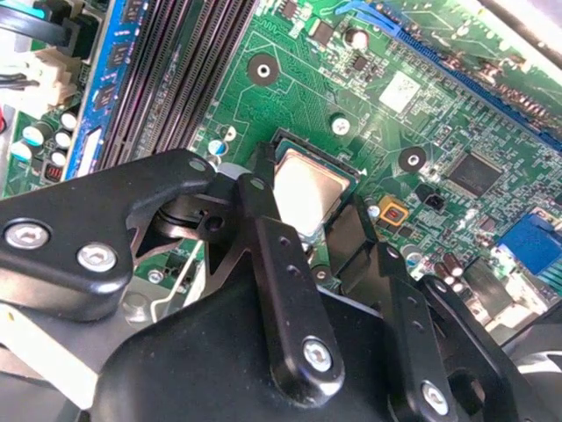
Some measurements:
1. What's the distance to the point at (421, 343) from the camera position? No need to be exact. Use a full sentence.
From where the picture was taken, the point at (421, 343) is about 9 cm away.
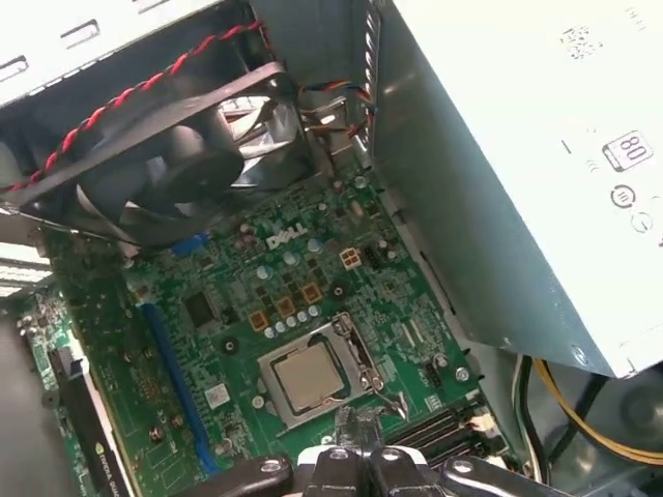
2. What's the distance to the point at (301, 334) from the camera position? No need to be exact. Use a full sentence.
From where the picture was taken, the point at (301, 334) is about 25 cm away.
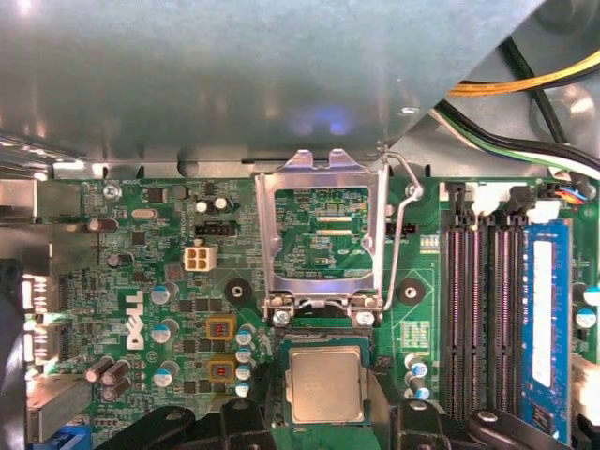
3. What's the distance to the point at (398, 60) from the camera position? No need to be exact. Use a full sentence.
From where the picture was taken, the point at (398, 60) is about 6 cm away.
